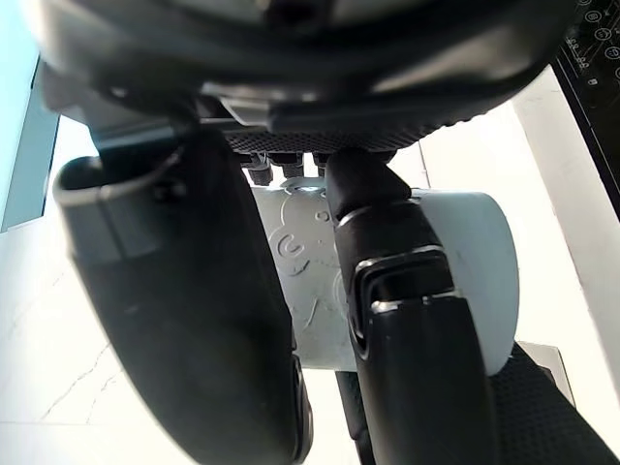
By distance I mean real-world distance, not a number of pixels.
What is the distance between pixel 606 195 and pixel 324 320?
0.260 metres

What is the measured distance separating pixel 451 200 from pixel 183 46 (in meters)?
0.082

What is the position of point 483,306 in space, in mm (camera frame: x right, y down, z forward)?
(49, 20, 84)

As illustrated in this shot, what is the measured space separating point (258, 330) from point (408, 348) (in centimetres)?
3.1

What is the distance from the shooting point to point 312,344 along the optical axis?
0.274 feet

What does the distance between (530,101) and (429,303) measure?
281 mm

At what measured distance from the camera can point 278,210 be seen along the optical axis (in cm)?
9.5

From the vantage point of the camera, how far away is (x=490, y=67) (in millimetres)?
48

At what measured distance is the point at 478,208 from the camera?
9.1 cm

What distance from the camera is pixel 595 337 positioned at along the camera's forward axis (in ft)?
0.644

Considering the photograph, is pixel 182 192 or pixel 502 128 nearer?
pixel 182 192

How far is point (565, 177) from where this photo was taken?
0.226 meters

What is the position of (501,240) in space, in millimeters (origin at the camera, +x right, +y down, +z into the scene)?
(57, 1, 88)

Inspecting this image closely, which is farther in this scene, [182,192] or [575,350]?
[575,350]

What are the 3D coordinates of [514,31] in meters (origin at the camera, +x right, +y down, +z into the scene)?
(0.031, -0.032, 0.044)

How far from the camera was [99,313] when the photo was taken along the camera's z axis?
2.00 inches

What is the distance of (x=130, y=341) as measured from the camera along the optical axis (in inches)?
2.03

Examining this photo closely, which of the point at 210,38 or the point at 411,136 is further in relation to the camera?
the point at 411,136

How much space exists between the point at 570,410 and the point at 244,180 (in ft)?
0.348

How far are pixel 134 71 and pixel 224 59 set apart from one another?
14 mm

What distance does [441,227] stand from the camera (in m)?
0.089

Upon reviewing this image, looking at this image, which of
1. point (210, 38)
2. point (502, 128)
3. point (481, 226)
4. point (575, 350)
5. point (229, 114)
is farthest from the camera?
point (502, 128)

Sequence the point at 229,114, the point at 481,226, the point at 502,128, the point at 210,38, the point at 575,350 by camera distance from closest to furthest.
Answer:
the point at 210,38, the point at 229,114, the point at 481,226, the point at 575,350, the point at 502,128
